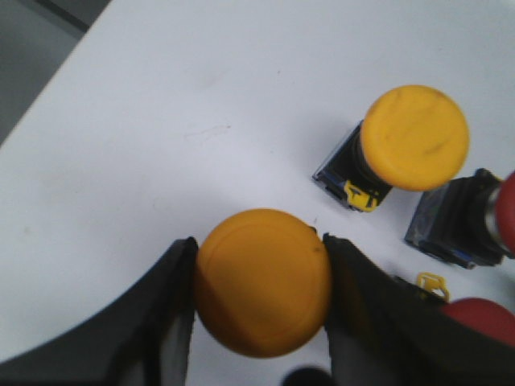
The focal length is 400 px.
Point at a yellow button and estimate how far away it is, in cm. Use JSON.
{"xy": [263, 269], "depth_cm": 10.6}
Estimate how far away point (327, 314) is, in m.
0.10
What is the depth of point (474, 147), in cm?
22.4
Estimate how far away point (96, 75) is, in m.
0.21
